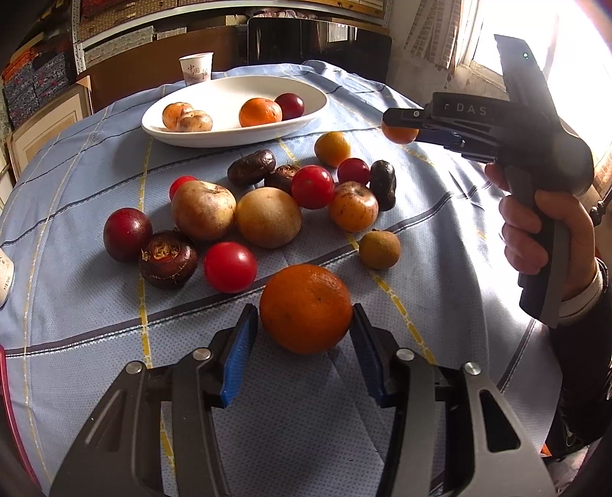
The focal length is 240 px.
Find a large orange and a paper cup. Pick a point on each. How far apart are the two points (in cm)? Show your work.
Large orange: at (306, 308), depth ~ 10.1 cm
Paper cup: at (196, 69), depth ~ 32.8 cm
Gap in the image plane ~ 44.6 cm
Depth gap = 32.8 - 10.1 = 22.7 cm
Distance = sqrt(gap in the image plane**2 + depth gap**2) = sqrt(44.6**2 + 22.7**2) = 50.0 cm
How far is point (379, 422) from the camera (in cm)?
9.7
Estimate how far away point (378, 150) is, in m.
0.267
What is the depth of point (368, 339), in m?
0.087
